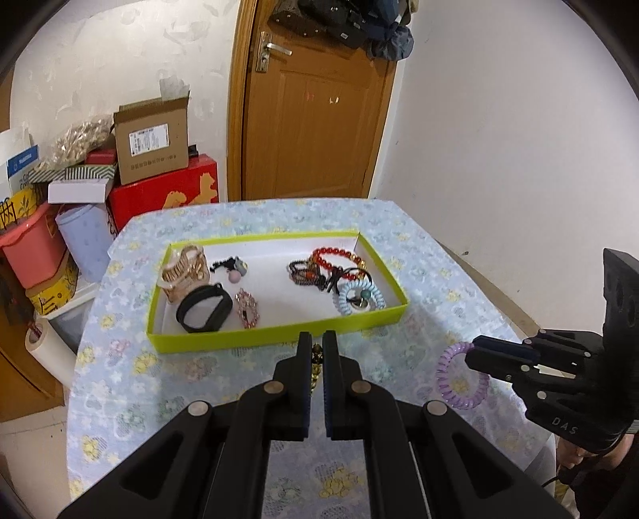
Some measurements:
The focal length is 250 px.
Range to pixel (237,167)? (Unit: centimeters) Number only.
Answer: 92.1
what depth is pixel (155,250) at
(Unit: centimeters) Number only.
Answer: 32.0
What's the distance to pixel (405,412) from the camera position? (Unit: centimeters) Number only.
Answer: 6.9
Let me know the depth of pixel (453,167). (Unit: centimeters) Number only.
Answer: 104.0
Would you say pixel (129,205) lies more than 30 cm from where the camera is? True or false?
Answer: true
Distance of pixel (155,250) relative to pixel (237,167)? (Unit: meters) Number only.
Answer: 0.731
